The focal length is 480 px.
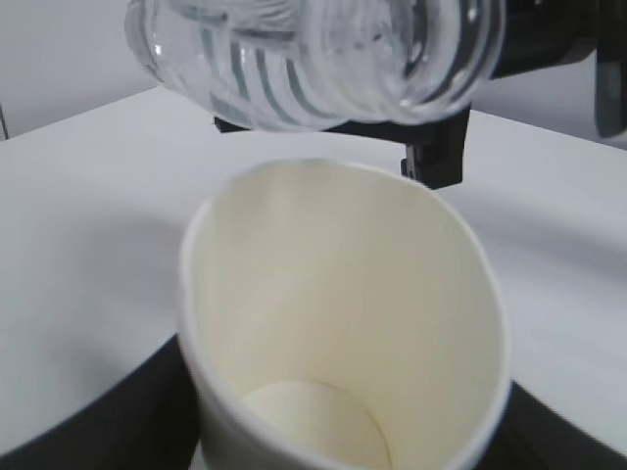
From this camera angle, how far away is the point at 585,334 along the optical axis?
28.9 cm

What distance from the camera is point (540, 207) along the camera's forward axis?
41.6 cm

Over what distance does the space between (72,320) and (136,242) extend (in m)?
0.070

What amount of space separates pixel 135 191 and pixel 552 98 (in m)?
0.508

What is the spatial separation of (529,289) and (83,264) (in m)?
0.279

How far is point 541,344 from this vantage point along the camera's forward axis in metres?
0.277

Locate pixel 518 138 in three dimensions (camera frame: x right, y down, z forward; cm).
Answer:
(23.0, -9.0, 54.5)

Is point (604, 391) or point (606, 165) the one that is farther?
point (606, 165)

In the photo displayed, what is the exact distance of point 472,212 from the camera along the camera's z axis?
393 mm

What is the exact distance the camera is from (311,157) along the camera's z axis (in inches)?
17.42

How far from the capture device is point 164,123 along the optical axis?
0.459m

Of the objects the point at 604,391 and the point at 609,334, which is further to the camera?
the point at 609,334

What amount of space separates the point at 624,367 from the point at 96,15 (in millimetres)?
491

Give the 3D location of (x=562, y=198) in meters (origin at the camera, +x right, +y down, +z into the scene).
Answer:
(0.223, -0.018, 0.435)

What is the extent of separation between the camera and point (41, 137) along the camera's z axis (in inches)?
15.92

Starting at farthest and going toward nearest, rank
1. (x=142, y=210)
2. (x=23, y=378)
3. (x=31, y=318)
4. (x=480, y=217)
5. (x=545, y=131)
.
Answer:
(x=545, y=131) → (x=480, y=217) → (x=142, y=210) → (x=31, y=318) → (x=23, y=378)

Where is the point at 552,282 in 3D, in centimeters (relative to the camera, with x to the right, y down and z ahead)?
(16.1, 4.3, 32.7)

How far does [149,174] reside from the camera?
0.378 meters

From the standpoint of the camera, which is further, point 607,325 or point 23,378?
point 607,325

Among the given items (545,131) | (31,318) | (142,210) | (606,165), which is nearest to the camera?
(31,318)

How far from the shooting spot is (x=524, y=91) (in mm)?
613

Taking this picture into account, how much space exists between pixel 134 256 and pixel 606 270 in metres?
0.324
